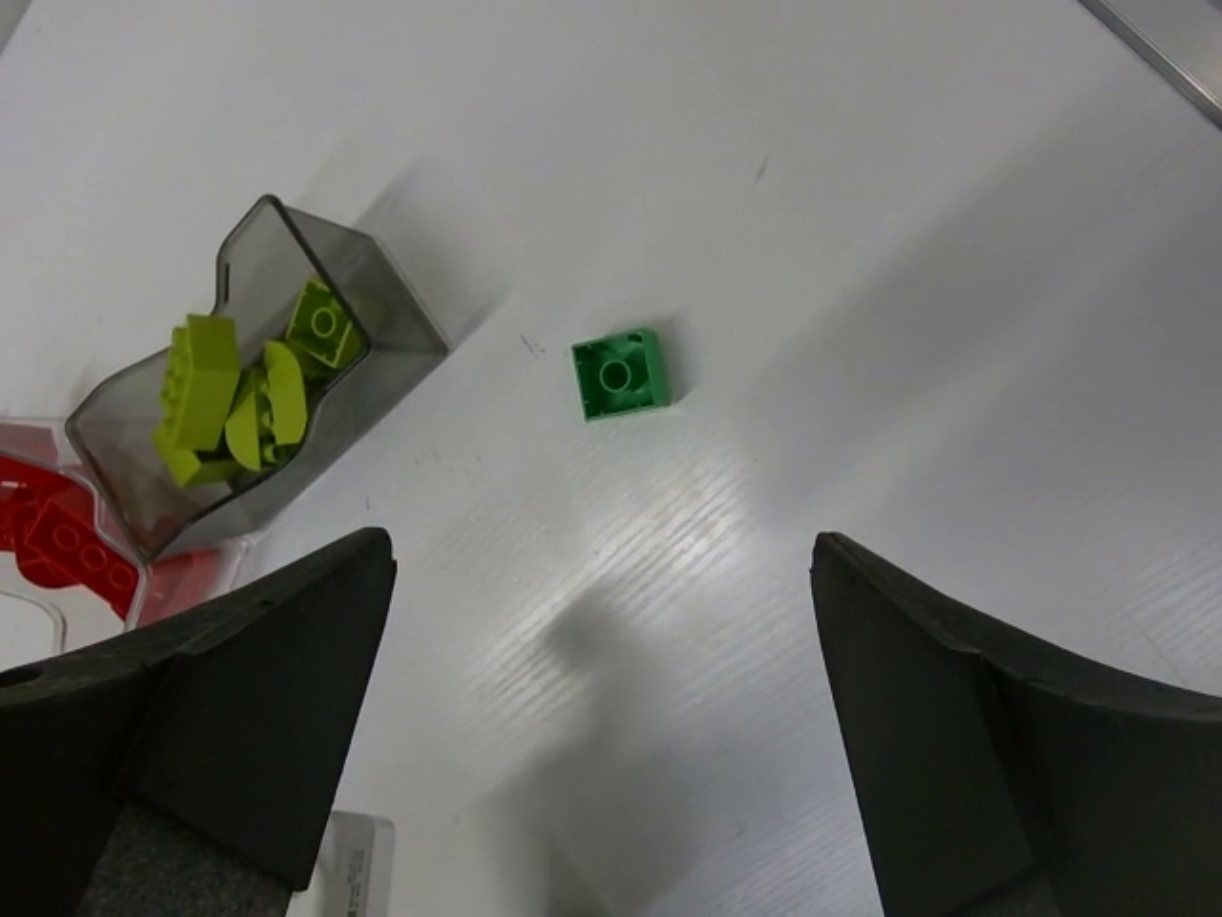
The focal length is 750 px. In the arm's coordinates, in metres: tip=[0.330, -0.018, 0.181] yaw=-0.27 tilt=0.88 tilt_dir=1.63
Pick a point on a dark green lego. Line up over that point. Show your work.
Dark green lego: at (621, 367)
Going straight down, the gripper lands at: (765, 480)
Gap right in the image ≈ -0.057 m
Gap up in the image ≈ 0.044 m
Image right, in the arm's axes = (cos(yaw), sin(yaw)) = (cos(-0.27), sin(-0.27)) = (0.964, -0.267)
Image up, in the arm's axes = (-sin(yaw), cos(yaw)) = (0.267, 0.964)
Move = gap right × image right + gap up × image up = -0.057 × (0.964, -0.267) + 0.044 × (0.267, 0.964) = (-0.043, 0.058) m
Target = tip + move = (0.330, -0.018) + (-0.043, 0.058) = (0.287, 0.040) m
Length of the move = √((-0.043)² + 0.058²) = 0.072 m
Lined up before the move (within 0.02 m)? 0.072 ≥ 0.02, so no
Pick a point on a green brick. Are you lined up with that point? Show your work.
Green brick: at (205, 363)
Going straight down, the gripper lands at: (765, 480)
Gap right in the image ≈ -0.226 m
Gap up in the image ≈ 0.047 m
Image right, in the arm's axes = (cos(yaw), sin(yaw)) = (cos(-0.27), sin(-0.27)) = (0.964, -0.267)
Image up, in the arm's axes = (-sin(yaw), cos(yaw)) = (0.267, 0.964)
Move = gap right × image right + gap up × image up = -0.226 × (0.964, -0.267) + 0.047 × (0.267, 0.964) = (-0.205, 0.106) m
Target = tip + move = (0.330, -0.018) + (-0.205, 0.106) = (0.125, 0.088) m
Length of the move = √((-0.205)² + 0.106²) = 0.231 m
Lined up (within 0.02 m)? 0.231 ≥ 0.02, so no
